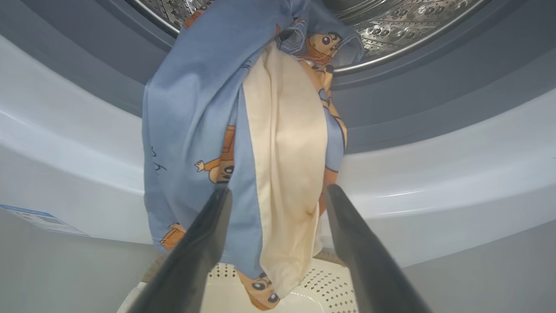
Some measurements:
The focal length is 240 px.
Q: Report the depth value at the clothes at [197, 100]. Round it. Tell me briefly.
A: Its depth is about 14 centimeters.
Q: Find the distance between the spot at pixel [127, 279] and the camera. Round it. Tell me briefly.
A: 37 centimeters, roughly.
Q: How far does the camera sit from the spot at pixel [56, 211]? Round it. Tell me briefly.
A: I'd estimate 27 centimeters.
